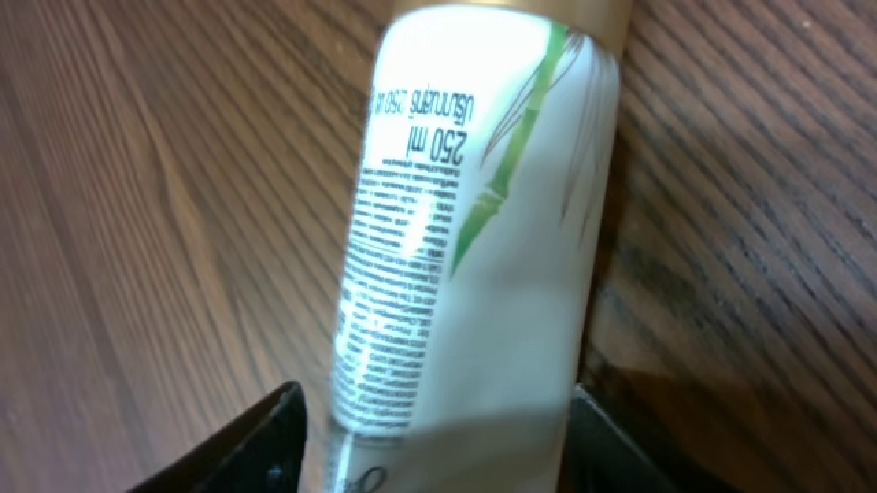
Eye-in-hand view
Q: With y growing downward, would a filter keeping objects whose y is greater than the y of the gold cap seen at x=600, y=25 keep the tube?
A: yes
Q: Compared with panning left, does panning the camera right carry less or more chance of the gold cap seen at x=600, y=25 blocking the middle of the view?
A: more
